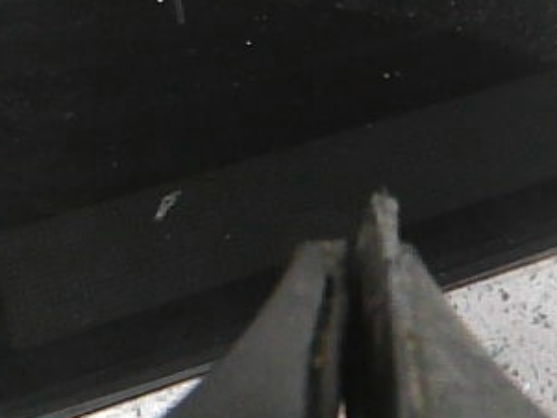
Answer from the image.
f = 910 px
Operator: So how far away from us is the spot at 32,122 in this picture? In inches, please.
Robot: 10.5 in
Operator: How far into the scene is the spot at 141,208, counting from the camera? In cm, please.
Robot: 25.7 cm
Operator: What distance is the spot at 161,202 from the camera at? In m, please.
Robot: 0.257 m
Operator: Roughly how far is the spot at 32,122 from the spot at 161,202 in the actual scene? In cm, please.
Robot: 4.5 cm
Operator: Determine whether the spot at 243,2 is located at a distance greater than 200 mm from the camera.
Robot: Yep
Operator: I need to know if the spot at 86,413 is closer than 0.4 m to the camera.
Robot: Yep
